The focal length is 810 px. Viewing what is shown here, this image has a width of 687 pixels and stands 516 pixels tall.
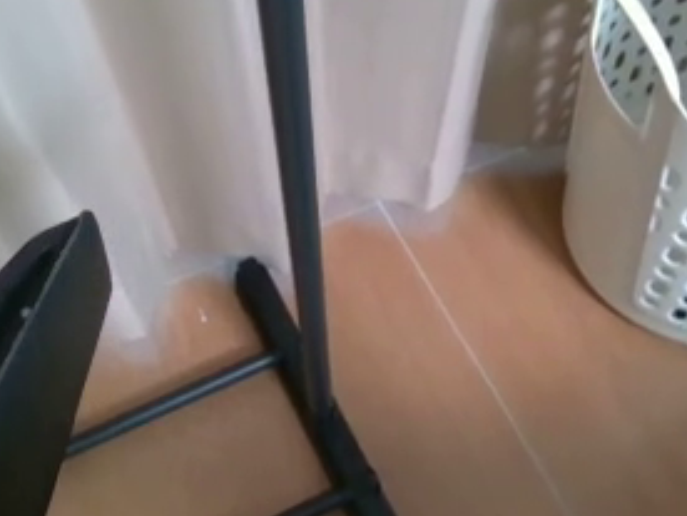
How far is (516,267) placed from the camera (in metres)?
0.962

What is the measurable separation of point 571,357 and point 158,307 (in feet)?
1.504

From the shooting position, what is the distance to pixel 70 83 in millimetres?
644

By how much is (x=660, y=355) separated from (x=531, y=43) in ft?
1.201

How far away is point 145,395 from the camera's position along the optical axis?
2.895ft

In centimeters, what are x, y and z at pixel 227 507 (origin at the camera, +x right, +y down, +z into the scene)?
(-11.5, 24.6, 80.8)

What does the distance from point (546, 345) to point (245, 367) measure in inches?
13.00

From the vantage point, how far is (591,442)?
0.839 meters

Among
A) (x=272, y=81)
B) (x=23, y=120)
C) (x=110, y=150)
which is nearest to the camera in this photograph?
(x=272, y=81)

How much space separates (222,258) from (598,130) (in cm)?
43.0

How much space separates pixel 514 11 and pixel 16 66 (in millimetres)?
496

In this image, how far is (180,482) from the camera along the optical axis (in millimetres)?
824

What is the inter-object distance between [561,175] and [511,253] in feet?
0.450

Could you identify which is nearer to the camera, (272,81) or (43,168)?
(272,81)

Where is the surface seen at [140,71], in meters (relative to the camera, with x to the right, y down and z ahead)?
(-0.172, -0.158, 0.698)

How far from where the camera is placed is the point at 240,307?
93.4 cm

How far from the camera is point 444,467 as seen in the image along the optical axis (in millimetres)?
829

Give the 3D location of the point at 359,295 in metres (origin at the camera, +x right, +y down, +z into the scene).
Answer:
(0.017, 0.043, 0.948)

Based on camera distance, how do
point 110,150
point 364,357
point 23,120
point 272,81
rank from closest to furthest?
point 272,81, point 23,120, point 110,150, point 364,357

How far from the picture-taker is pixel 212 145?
761 mm

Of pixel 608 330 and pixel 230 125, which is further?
pixel 608 330

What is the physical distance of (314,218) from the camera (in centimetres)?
54.4
